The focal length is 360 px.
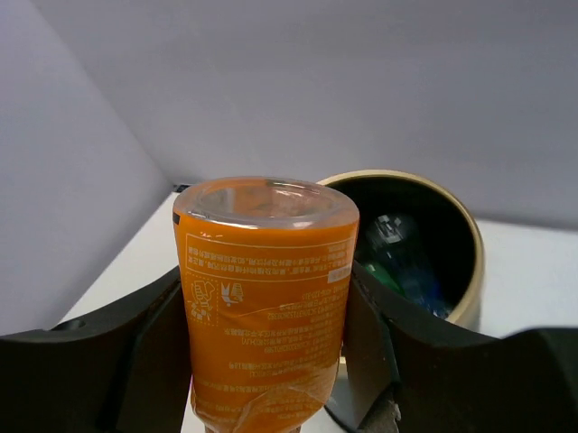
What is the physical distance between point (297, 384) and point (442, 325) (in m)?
0.048

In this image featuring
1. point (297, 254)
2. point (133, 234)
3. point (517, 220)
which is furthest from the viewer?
point (133, 234)

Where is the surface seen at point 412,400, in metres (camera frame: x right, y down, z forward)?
(0.022, 0.032, 0.064)

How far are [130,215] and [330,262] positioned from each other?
992mm

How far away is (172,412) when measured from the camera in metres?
0.101

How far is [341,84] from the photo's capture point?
1.842 feet

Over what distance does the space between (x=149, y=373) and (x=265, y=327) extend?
30 mm

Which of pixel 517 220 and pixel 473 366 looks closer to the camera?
pixel 473 366

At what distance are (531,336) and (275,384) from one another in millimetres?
78

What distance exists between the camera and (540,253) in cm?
55.2

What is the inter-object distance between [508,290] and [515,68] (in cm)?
31.4

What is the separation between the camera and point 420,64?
0.483 m

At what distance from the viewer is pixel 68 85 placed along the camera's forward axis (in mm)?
804

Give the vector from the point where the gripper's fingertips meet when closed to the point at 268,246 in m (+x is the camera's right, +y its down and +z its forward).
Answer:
(0.001, -0.010, -0.061)

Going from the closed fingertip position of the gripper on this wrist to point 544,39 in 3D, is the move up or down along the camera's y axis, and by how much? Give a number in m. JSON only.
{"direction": "up", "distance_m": 0.226}

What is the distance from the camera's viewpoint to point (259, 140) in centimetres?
74.9

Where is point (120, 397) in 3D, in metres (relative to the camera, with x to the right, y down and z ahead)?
(-0.034, 0.035, 0.070)

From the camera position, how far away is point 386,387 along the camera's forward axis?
2.99 inches

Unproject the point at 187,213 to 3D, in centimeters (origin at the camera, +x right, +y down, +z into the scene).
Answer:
(-2.7, -0.2, 9.5)

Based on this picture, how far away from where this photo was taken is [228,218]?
9.1cm

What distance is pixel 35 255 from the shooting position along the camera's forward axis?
792mm

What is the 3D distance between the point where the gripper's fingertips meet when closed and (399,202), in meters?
0.292

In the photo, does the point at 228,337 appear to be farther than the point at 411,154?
No

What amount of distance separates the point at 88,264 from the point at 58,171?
24.3 cm

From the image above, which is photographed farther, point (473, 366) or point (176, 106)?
point (176, 106)

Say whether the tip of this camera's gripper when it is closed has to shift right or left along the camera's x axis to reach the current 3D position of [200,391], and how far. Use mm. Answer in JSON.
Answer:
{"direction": "left", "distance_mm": 20}

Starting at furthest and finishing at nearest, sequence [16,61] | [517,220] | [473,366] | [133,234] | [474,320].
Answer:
[133,234] > [16,61] > [517,220] > [474,320] > [473,366]
